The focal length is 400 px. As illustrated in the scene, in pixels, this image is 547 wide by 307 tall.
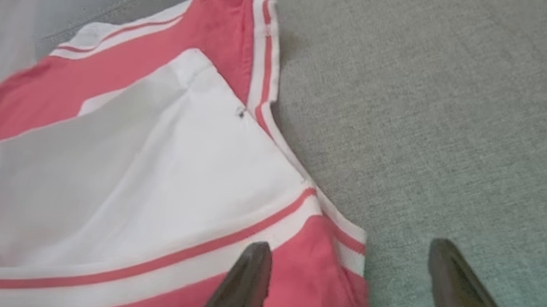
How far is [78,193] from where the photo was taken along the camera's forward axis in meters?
0.19

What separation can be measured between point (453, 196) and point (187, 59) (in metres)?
0.15

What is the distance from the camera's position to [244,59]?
0.713 feet

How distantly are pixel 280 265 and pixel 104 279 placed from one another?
72 millimetres

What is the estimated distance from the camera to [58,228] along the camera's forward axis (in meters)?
0.18

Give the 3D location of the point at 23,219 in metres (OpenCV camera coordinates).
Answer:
(-0.106, 0.029, 0.184)

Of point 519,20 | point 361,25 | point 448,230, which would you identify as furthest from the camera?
point 361,25

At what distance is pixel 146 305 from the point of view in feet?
0.48

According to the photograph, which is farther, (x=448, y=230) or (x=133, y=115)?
(x=133, y=115)

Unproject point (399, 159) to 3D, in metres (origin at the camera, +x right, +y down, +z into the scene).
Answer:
(0.050, 0.002, 0.154)

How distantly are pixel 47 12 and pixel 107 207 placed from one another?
419mm

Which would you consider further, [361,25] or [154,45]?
[154,45]

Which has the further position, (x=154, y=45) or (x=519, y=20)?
(x=154, y=45)

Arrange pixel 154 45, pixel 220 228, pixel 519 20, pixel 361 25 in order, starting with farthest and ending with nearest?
pixel 154 45 → pixel 361 25 → pixel 519 20 → pixel 220 228

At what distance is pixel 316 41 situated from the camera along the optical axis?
0.22 m

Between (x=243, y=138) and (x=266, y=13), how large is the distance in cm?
8.1

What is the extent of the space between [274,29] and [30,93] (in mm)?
182

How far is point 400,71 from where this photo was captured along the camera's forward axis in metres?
0.18

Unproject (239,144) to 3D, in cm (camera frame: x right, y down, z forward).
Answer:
(-1.4, -0.3, 17.5)

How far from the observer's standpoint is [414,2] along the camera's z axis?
21.3 centimetres

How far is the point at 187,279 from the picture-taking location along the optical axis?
0.14 metres

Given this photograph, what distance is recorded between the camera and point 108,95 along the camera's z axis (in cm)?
25.2

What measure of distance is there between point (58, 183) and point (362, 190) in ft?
0.44
